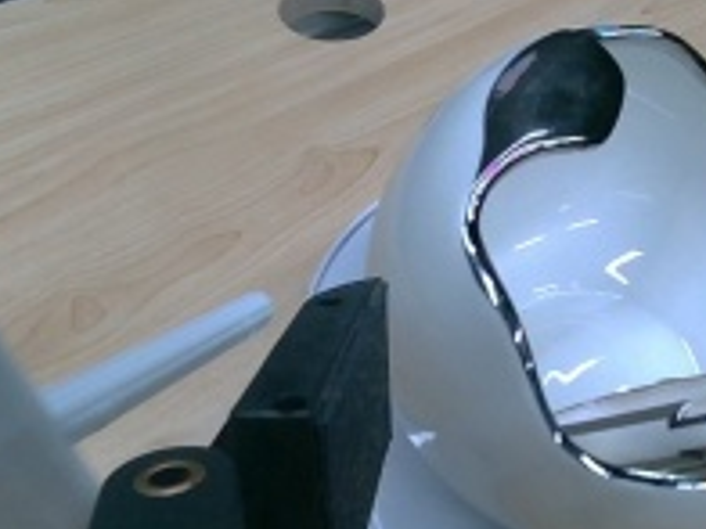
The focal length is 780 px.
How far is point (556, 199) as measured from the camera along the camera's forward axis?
223mm

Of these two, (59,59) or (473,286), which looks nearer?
(473,286)

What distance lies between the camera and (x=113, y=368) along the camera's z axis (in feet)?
0.352

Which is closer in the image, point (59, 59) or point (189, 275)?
point (189, 275)

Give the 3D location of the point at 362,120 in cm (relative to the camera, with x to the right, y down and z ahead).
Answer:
(0.5, -6.0, 33.5)

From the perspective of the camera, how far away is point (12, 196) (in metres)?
0.311

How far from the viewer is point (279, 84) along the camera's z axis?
1.148 ft

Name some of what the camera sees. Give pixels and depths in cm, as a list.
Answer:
- shell (444, 246): 15.4 cm
- white rod (156, 361): 11.4 cm

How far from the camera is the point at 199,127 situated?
33.4cm

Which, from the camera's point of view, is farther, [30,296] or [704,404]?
[30,296]

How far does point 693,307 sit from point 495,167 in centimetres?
11.3

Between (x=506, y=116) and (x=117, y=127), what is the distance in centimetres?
21.5

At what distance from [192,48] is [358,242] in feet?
0.475

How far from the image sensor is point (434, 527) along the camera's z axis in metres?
0.209

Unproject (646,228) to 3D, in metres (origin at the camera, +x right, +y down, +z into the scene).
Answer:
(0.089, -0.011, 0.228)

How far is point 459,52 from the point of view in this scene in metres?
0.365

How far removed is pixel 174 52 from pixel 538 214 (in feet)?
0.679

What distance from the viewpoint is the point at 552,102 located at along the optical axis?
0.525 feet
